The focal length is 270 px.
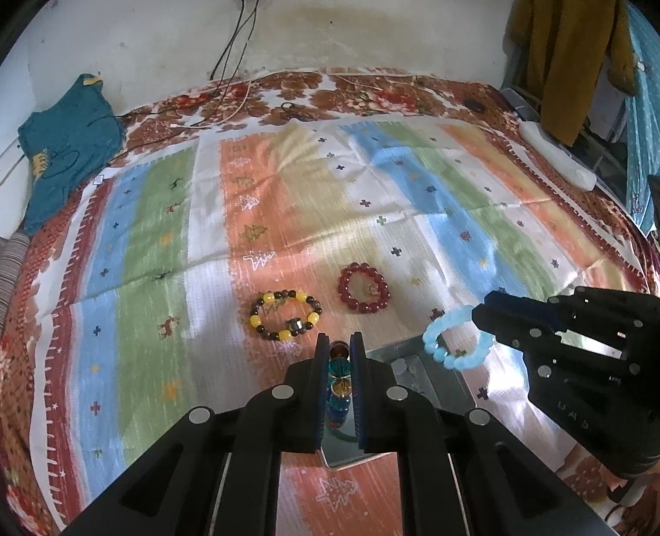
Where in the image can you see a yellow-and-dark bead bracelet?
(285, 315)

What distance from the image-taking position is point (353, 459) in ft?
0.69

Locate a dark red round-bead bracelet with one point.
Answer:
[363, 288]

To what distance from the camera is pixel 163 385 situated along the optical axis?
0.24 m

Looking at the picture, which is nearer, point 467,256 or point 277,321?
point 277,321

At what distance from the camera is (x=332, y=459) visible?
212 millimetres

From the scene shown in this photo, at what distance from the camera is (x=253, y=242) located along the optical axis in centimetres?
38.3

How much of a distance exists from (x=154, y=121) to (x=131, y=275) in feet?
2.03

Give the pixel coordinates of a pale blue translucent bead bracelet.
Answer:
[458, 337]

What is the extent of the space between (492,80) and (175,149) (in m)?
1.42

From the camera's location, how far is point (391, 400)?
0.07m

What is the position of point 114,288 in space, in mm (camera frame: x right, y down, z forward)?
(-329, 28, 308)

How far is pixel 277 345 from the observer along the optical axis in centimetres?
28.8

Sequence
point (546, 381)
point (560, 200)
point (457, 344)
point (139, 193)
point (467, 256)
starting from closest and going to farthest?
point (546, 381) → point (457, 344) → point (467, 256) → point (139, 193) → point (560, 200)

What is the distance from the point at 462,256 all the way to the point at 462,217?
0.319 ft

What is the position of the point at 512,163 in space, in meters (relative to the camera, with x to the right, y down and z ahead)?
(0.568, -0.335, 0.651)

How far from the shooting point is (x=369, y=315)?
324mm

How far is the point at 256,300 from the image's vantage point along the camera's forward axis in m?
0.32

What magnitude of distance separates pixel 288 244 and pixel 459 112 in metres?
0.89

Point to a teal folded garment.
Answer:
[68, 147]

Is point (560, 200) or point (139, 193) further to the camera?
point (560, 200)
